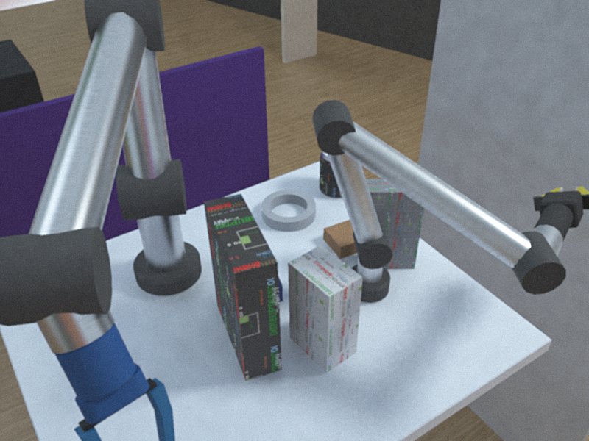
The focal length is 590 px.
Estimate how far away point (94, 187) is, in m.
0.644
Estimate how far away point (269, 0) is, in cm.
438.2
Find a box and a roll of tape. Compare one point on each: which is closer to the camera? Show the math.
Box: pixel (324, 306), depth: about 81.6 cm
Roll of tape: pixel (288, 221), depth: about 114.7 cm
Depths: 81.6 < 114.7
Closer to the camera: box
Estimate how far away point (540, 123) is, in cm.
121.5
